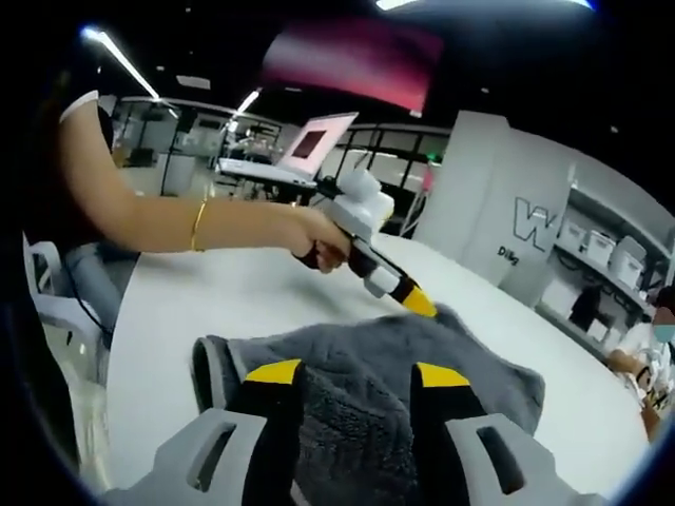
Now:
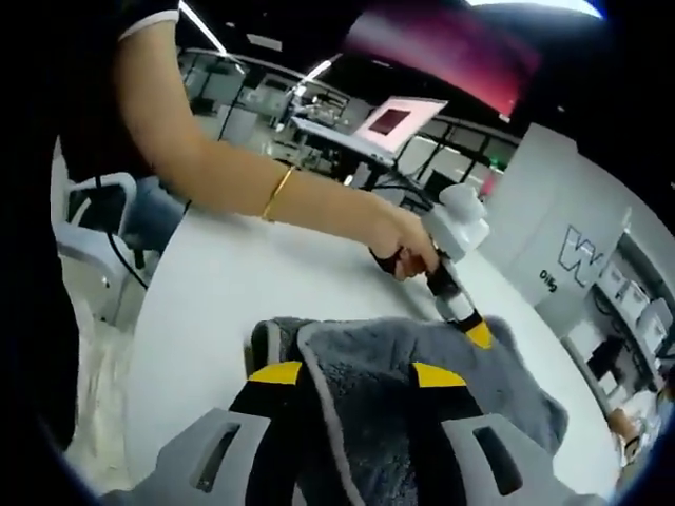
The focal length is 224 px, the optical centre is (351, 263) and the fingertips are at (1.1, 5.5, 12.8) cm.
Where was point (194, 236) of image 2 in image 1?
[144, 287]
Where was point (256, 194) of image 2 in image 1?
[182, 232]
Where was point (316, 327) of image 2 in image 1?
[243, 343]
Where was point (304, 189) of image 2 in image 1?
[218, 215]
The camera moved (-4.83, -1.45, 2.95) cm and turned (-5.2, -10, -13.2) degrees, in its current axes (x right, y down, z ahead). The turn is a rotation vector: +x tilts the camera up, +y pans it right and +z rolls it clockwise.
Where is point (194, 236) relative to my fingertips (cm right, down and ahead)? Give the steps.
In image 1: (144, 287)
Lens distortion: too large to triangulate
Depth ≈ 17.8 cm
Right of the camera ≈ -15.3 cm
Down from the camera ≈ -2.7 cm
From the fingertips = (right, down, depth) − fingertips = (-15.3, -2.7, 17.8) − (1.1, 5.5, 12.8) = (-16.4, -8.2, 5.0) cm
Between the fingers? no
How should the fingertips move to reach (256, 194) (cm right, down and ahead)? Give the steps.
In image 1: (182, 232)
Lens distortion: too large to triangulate
Depth ≈ 19.8 cm
Right of the camera ≈ -9.2 cm
Down from the camera ≈ -6.8 cm
From the fingertips = (right, down, depth) − fingertips = (-9.2, -6.8, 19.8) − (1.1, 5.5, 12.8) = (-10.3, -12.3, 7.0) cm
Between the fingers? no
